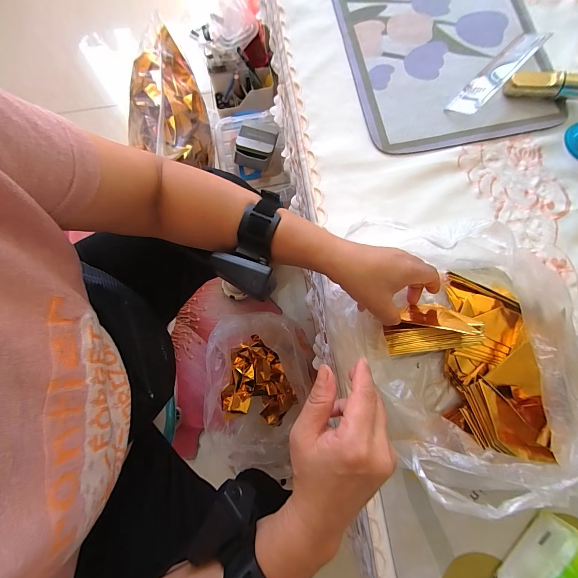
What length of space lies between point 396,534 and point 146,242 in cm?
49.7

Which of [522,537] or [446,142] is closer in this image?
[522,537]

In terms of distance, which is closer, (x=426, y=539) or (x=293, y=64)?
(x=426, y=539)

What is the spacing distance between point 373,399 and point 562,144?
0.463 meters

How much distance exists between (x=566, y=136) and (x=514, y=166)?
3.49 inches

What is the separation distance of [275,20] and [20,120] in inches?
18.08

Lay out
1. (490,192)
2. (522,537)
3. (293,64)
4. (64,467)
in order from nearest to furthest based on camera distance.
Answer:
(64,467) < (522,537) < (490,192) < (293,64)

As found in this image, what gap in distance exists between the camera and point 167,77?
591 millimetres

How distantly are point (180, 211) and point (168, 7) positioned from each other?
1178 millimetres

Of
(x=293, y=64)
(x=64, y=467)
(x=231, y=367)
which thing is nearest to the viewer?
(x=64, y=467)

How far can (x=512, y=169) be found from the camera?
417 millimetres

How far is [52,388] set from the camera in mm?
216

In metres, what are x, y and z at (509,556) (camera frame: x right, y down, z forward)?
(0.231, 0.280, 0.319)

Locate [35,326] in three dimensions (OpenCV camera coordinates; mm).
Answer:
(-175, 26, 211)

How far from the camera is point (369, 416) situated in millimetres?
224

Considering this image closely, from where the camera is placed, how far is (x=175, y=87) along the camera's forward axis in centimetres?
59.2

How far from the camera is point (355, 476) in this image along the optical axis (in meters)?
0.211

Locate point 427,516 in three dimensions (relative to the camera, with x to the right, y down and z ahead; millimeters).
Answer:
(149, 245, 328)

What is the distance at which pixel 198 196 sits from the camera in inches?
12.11

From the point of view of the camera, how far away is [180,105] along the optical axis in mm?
589

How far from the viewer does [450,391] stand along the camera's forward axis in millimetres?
352

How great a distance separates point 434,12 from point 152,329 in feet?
2.057

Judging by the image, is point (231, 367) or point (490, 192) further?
point (231, 367)
